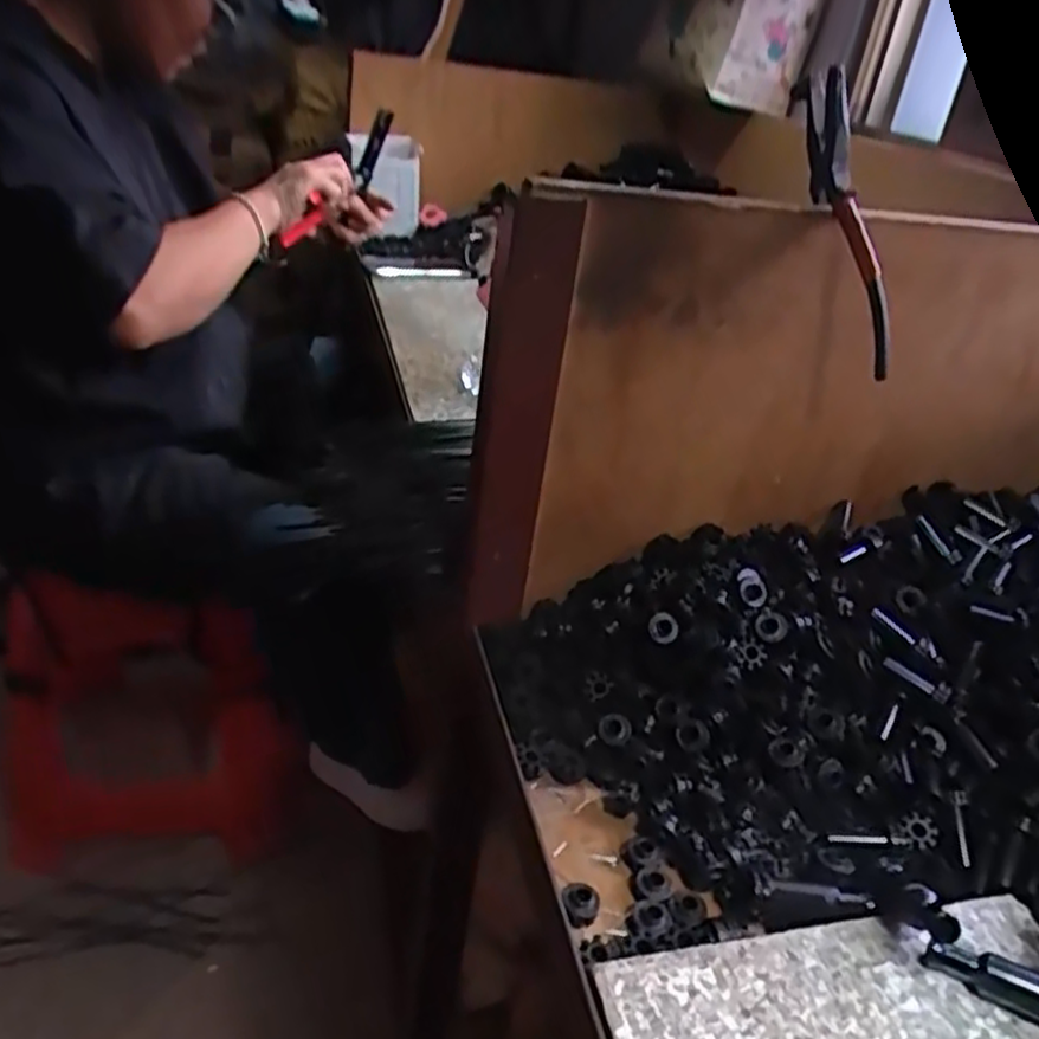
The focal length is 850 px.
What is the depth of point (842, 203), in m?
0.455
